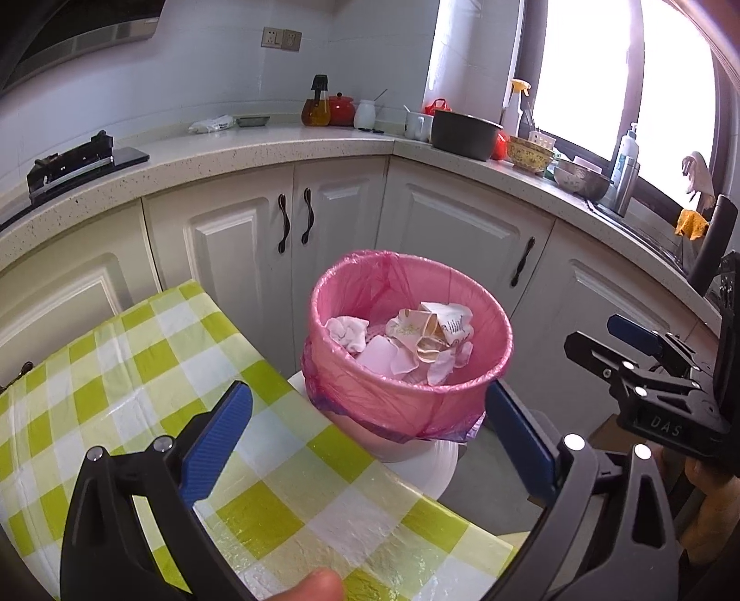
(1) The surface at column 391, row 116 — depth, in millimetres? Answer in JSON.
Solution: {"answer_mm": 824}
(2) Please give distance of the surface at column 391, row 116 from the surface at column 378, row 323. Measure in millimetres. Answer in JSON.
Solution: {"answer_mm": 768}
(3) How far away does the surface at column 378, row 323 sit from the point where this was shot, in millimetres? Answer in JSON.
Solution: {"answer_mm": 460}
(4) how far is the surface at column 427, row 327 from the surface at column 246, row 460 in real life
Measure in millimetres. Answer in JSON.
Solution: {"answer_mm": 258}
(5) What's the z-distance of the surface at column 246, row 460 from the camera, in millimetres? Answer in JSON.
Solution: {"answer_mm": 217}
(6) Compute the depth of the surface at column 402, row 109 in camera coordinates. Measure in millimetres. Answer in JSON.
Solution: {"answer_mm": 788}
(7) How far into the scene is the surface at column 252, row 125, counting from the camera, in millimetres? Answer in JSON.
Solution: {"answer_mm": 745}
